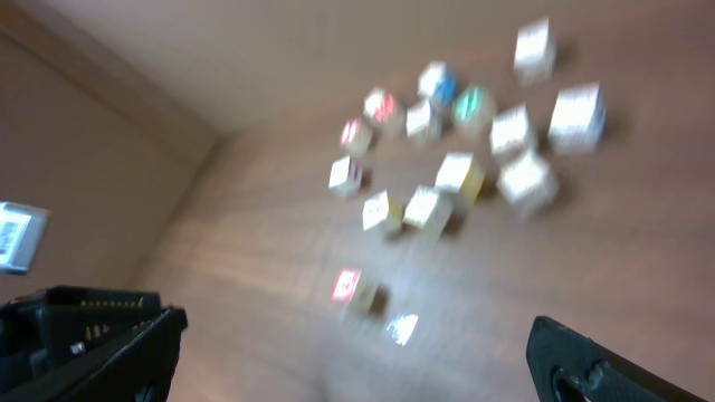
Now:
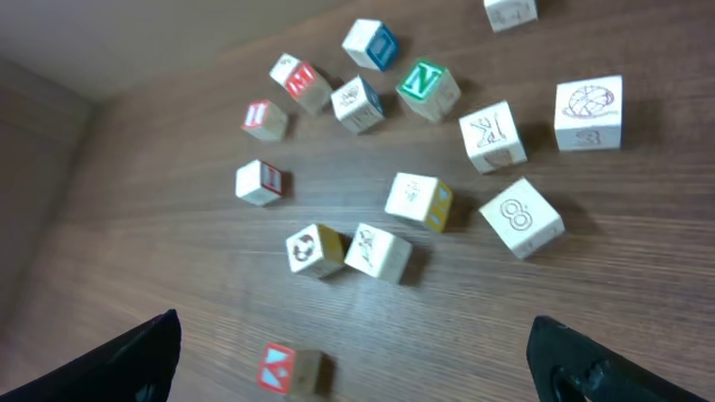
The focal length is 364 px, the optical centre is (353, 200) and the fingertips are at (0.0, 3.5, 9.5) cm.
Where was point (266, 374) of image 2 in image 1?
[337, 290]
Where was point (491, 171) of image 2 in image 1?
[508, 158]
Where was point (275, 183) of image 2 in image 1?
[358, 176]
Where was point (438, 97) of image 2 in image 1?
[479, 119]
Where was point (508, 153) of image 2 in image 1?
[521, 144]
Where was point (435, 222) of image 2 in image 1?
[469, 193]
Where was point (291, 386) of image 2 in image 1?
[354, 297]
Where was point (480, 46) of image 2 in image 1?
[511, 94]
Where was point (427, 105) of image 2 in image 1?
[471, 124]
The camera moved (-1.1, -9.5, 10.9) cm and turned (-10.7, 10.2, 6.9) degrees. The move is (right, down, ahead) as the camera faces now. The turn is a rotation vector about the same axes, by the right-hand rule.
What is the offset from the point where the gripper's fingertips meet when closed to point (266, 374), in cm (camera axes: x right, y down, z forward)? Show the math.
Match in image 1: (337, 290)
Lens distortion: small
With the camera's turn undone = (337, 290) rotated by (10.7, -10.2, -6.9) degrees = (279, 227)
Parallax in y = 227 - 374 = -147 px
Pixels from centre = 227 - 200 = 27 px
Depth = (focal length · move down - pixels from centre · move ahead) / parallax = (364 · (-9.5) - 27 · 10.9) / (-147) = (-3458 - 294.3) / (-147) = -3752.3 / (-147) = 25.5 cm
Right of the camera ≈ -6.2 cm
Down from the camera ≈ 12.3 cm
From the fingertips = (right, down, depth) - fingertips = (-6.2, 12.3, 25.5) - (0.0, 3.5, 9.5) = (-6.2, 8.8, 16.0) cm
Would closing now pinch that exact spot? no
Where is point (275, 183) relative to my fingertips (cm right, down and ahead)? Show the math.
Match in image 1: (358, 176)
Lens distortion: small
With the camera's turn undone = (358, 176) rotated by (10.7, -10.2, -6.9) degrees = (284, 109)
Parallax in y = 109 - 183 = -74 px
Pixels from centre = 109 - 200 = -91 px
Depth = (focal length · move down - pixels from centre · move ahead) / parallax = (364 · (-9.5) - (-91) · 10.9) / (-74) = (-3458 - (-991.9)) / (-74) = -2466.1 / (-74) = 33.3 cm
Right of the camera = (x - centre x) · depth / focal length = (275 - 353) · 33.3 / 364 = -7.1 cm
Down from the camera = (y - centre y) · depth / focal length = (183 - 200) · 33.3 / 364 = -1.6 cm
From the fingertips = (right, down, depth) - fingertips = (-7.1, -1.6, 33.3) - (0.0, 3.5, 9.5) = (-7.1, -5.1, 23.8) cm
Would closing now pinch that exact spot? no
